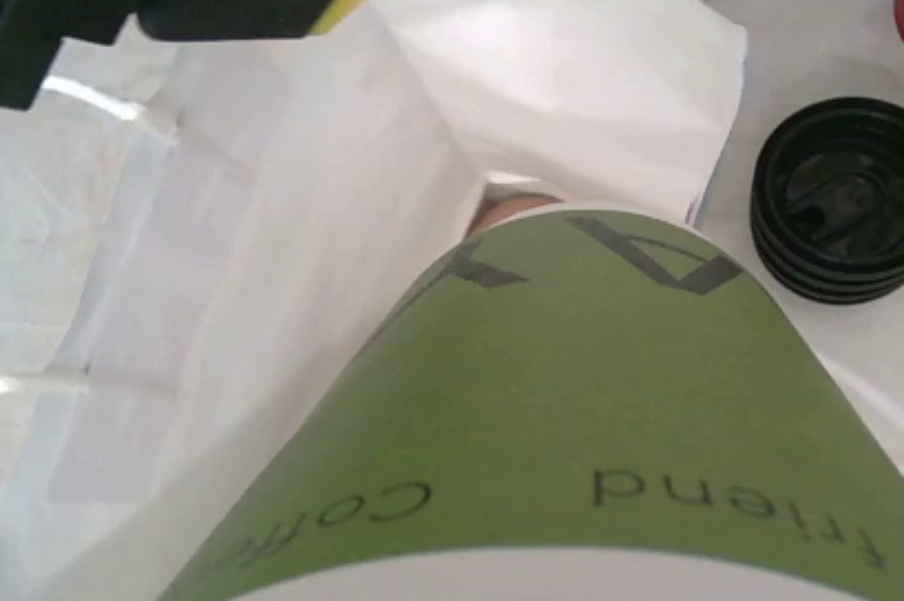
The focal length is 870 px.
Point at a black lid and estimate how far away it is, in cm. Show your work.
Pixel: (854, 177)
Endpoints: (839, 304), (869, 100)
Span in pixels = sqrt((869 - 839)**2 + (304 - 100)**2) = 206 px
Real span ~ 9.5 cm
Distance from the camera = focal length * real span / span in pixels = 870 * 9.5 / 206 = 40.1 cm
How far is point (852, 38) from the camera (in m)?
0.455
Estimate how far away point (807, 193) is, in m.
0.409
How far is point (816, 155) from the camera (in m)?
0.413
